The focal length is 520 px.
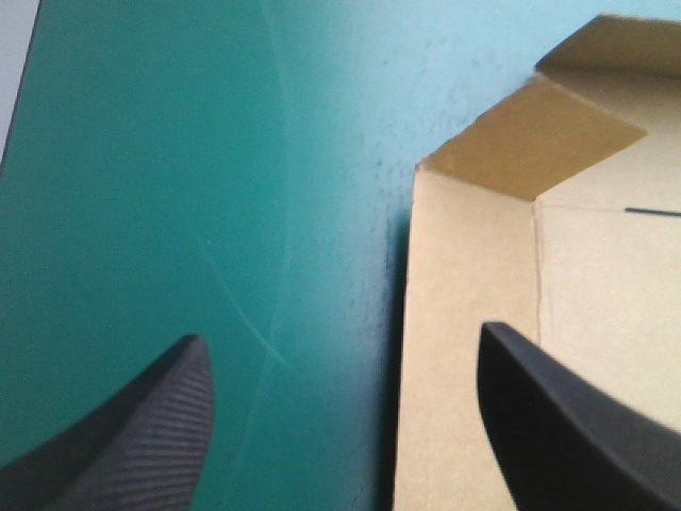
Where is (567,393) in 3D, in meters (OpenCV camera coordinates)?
(0.037, 0.026, 0.085)

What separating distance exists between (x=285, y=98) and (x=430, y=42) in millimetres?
115

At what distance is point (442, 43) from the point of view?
39.0 cm

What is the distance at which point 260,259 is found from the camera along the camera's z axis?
34.6cm

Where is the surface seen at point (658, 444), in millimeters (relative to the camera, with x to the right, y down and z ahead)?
(42, 28, 70)

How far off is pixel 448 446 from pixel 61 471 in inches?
10.92

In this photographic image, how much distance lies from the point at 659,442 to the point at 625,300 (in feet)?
1.009

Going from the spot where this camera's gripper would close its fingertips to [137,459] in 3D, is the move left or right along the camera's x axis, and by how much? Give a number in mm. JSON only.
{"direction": "left", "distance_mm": 32}

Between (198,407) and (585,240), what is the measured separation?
313 mm

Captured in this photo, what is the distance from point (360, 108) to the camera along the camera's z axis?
0.375 metres

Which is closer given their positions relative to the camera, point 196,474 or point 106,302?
point 196,474

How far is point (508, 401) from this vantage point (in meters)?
0.101

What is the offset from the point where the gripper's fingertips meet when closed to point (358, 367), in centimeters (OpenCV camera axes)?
(1.2, 5.5, 21.0)

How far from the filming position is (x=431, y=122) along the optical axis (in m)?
0.373

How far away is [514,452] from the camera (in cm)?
10.0

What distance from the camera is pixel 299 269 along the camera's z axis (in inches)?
13.58

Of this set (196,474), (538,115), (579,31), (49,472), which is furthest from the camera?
(579,31)

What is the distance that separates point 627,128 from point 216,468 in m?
0.304

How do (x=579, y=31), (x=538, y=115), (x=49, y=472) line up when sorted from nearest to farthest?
(x=49, y=472) → (x=538, y=115) → (x=579, y=31)

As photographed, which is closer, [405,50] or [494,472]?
[494,472]

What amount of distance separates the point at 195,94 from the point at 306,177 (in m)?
0.101

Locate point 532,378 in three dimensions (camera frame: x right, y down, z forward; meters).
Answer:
(0.033, 0.025, 0.090)

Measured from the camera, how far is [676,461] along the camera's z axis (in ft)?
0.216

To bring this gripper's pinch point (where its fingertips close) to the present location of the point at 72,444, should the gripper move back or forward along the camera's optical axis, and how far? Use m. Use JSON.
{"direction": "back", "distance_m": 0.043}

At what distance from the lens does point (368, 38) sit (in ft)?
1.280

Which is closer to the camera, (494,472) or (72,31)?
(494,472)

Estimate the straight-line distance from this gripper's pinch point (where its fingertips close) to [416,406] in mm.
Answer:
206
